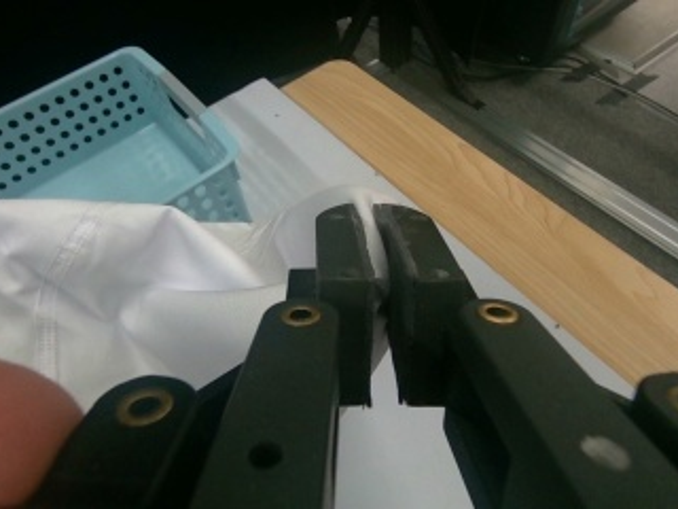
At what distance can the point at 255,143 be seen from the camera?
46.6 cm

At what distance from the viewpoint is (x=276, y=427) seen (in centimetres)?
5.4

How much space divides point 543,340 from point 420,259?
0.085 ft

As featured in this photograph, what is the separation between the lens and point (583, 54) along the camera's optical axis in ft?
5.134

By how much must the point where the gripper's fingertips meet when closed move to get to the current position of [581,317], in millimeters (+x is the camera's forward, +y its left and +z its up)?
(239, -177, -41)

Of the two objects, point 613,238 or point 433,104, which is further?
point 433,104

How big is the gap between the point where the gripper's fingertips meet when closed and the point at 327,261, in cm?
2.8

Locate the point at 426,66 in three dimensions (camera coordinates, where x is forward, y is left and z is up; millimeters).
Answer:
(1621, -310, 662)

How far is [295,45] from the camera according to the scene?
1.437 meters

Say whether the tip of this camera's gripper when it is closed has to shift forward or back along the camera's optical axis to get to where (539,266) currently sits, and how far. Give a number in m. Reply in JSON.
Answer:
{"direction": "forward", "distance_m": 0.266}

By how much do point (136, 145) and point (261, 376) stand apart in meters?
0.484

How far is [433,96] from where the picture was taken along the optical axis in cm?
153.0

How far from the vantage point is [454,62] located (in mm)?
1441

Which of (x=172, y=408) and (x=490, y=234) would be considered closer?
(x=172, y=408)

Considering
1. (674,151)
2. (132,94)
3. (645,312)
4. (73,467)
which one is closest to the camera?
(73,467)

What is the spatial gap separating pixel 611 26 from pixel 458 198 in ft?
5.459

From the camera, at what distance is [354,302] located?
82mm

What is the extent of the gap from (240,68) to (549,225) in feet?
3.979

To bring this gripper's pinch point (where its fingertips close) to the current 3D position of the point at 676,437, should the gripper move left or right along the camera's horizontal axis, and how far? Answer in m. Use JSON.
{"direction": "right", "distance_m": 0.032}

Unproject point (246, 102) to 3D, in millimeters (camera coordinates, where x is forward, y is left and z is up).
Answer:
(502, 101, 166)

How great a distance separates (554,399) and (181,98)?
1.303 feet

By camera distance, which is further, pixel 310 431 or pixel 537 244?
pixel 537 244

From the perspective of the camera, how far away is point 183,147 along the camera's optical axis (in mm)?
466

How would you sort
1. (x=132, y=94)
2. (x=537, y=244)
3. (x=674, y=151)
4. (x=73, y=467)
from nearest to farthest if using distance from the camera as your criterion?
(x=73, y=467), (x=537, y=244), (x=132, y=94), (x=674, y=151)

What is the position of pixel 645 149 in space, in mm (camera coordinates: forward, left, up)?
(1310, -874, 300)

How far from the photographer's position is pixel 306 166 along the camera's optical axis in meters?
0.442

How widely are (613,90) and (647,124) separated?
169 mm
